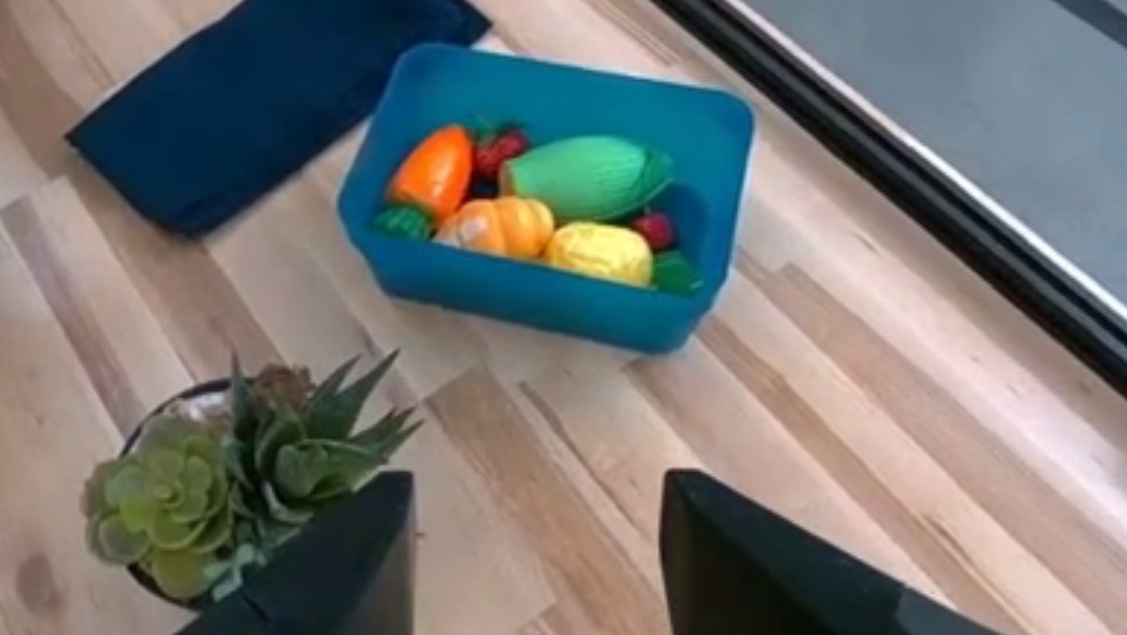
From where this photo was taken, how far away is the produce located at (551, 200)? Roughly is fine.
About 0.48 m.
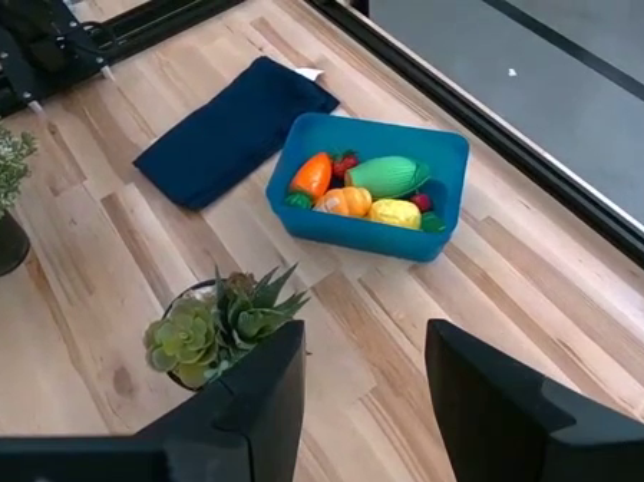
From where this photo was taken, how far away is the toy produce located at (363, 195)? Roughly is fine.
About 0.47 m.
